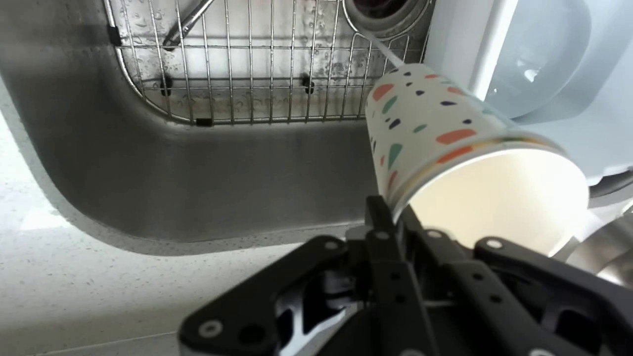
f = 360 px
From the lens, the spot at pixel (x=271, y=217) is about 400 millimetres away.
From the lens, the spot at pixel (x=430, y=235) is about 127 millimetres away.
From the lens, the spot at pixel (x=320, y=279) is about 114 millimetres away.
